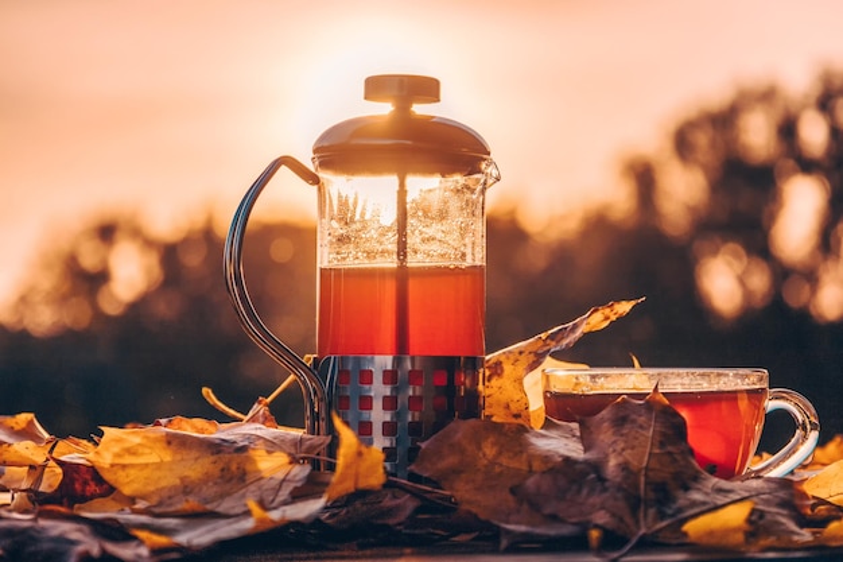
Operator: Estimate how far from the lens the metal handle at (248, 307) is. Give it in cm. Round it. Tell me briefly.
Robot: Estimated at 83 centimetres.
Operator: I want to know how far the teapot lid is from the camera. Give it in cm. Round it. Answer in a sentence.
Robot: It's 83 centimetres away.
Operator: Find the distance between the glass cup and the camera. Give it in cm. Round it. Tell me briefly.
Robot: About 84 centimetres.
